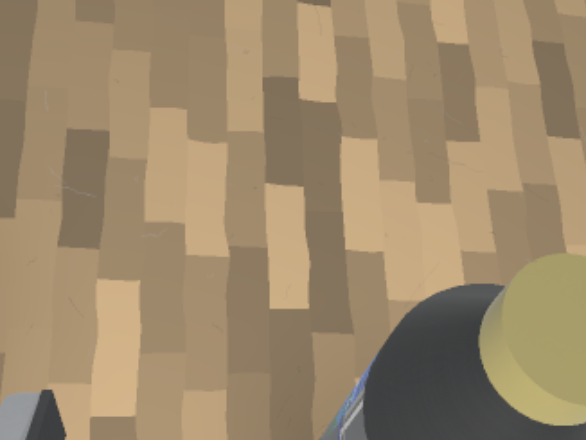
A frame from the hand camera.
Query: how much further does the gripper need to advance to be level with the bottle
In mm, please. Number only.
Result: 40
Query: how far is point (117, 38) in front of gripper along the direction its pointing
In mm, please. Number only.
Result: 238
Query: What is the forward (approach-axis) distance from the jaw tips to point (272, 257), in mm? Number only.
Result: 168
